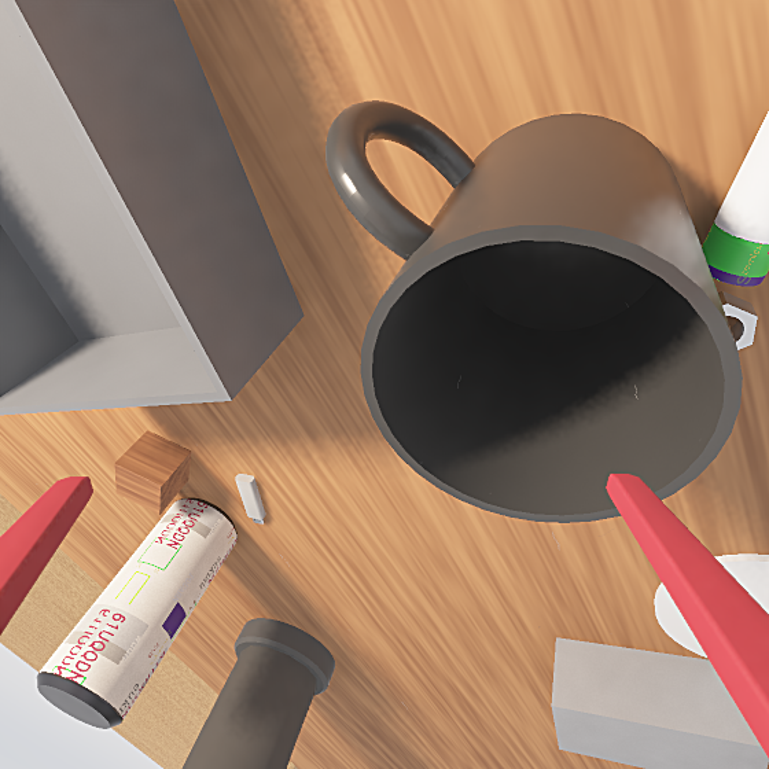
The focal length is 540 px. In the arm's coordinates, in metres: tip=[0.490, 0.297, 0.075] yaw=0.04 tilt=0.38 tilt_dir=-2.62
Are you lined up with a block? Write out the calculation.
Block: at (648, 710)
Spot straight below the gripper: (479, 223)
Offset right in the image: about 0.136 m
Offset up in the image: about -0.251 m
Image right, in the arm's axes = (cos(yaw), sin(yaw)) = (cos(0.04), sin(0.04)) = (0.999, 0.040)
Image up, in the arm's axes = (-sin(yaw), cos(yaw)) = (-0.040, 0.999)
Move = offset right * image right + offset up * image up = 0.136 * (0.999, 0.040) + (-0.251) * (-0.040, 0.999) = (0.146, -0.245) m
Goal = tip + move = (0.490, 0.297) + (0.146, -0.245) = (0.636, 0.052) m
Length of the move = sqrt(0.146^2 + (-0.245)^2) = 0.285 m
Lined up (within 0.02 m)? 0.285 >= 0.02, so no
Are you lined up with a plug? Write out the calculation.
Plug: at (250, 497)
Spot straight below the gripper: (479, 223)
Offset right in the image: about -0.122 m
Offset up in the image: about -0.202 m
Image right, in the arm's axes = (cos(yaw), sin(yaw)) = (cos(0.04), sin(0.04)) = (0.999, 0.040)
Image up, in the arm's axes = (-sin(yaw), cos(yaw)) = (-0.040, 0.999)
Move = offset right * image right + offset up * image up = -0.122 * (0.999, 0.040) + (-0.202) * (-0.040, 0.999) = (-0.114, -0.207) m
Goal = tip + move = (0.490, 0.297) + (-0.114, -0.207) = (0.376, 0.090) m
Length of the move = sqrt((-0.114)^2 + (-0.207)^2) = 0.236 m
Lined up (within 0.02 m)? 0.236 >= 0.02, so no
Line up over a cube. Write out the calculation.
Cube: at (153, 471)
Spot straight below the gripper: (479, 223)
Offset right in the image: about -0.175 m
Offset up in the image: about -0.176 m
Image right, in the arm's axes = (cos(yaw), sin(yaw)) = (cos(0.04), sin(0.04)) = (0.999, 0.040)
Image up, in the arm's axes = (-sin(yaw), cos(yaw)) = (-0.040, 0.999)
Move = offset right * image right + offset up * image up = -0.175 * (0.999, 0.040) + (-0.176) * (-0.040, 0.999) = (-0.168, -0.183) m
Goal = tip + move = (0.490, 0.297) + (-0.168, -0.183) = (0.322, 0.114) m
Length of the move = sqrt((-0.168)^2 + (-0.183)^2) = 0.248 m
Lined up before the move (within 0.02 m)? 0.248 >= 0.02, so no
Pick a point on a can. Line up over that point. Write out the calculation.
Can: at (138, 615)
Spot straight below the gripper: (479, 223)
Offset right in the image: about -0.154 m
Offset up in the image: about -0.228 m
Image right, in the arm's axes = (cos(yaw), sin(yaw)) = (cos(0.04), sin(0.04)) = (0.999, 0.040)
Image up, in the arm's axes = (-sin(yaw), cos(yaw)) = (-0.040, 0.999)
Move = offset right * image right + offset up * image up = -0.154 * (0.999, 0.040) + (-0.228) * (-0.040, 0.999) = (-0.145, -0.234) m
Goal = tip + move = (0.490, 0.297) + (-0.145, -0.234) = (0.345, 0.063) m
Length of the move = sqrt((-0.145)^2 + (-0.234)^2) = 0.275 m
Lined up before the move (within 0.02 m)? 0.275 >= 0.02, so no
